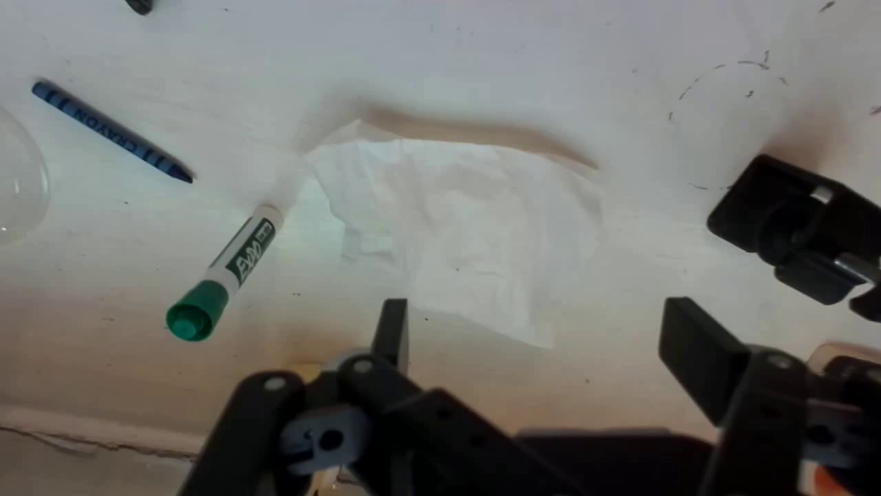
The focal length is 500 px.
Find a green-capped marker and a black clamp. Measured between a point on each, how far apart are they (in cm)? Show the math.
Green-capped marker: pixel (234, 269), depth ≈ 24.4 cm
Black clamp: pixel (791, 220), depth ≈ 29.4 cm
Gap in the image plane ≈ 30.5 cm
Depth gap = 29.4 - 24.4 = 5.0 cm
Straight-line distance = sqrt(gap in the image plane^2 + depth gap^2) = sqrt(30.5^2 + 5.0^2) = 30.9 cm
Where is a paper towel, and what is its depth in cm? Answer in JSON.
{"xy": [468, 227], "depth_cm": 32.9}
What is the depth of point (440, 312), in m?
0.361
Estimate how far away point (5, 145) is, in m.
0.282
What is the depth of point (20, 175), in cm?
29.0
